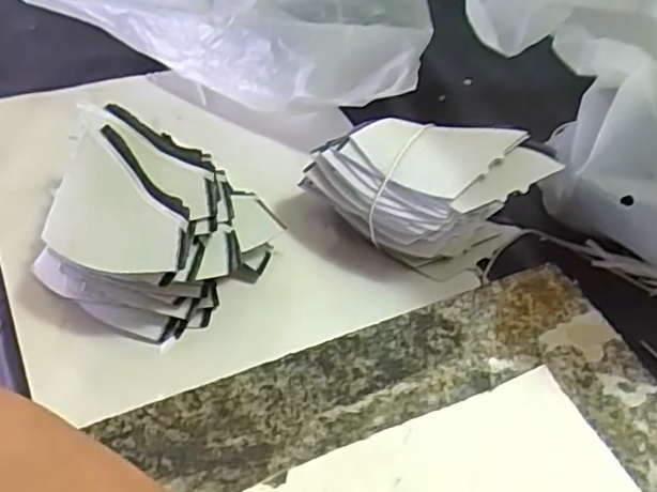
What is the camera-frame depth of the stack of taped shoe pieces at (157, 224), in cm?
35.5
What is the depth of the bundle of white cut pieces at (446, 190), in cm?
37.6
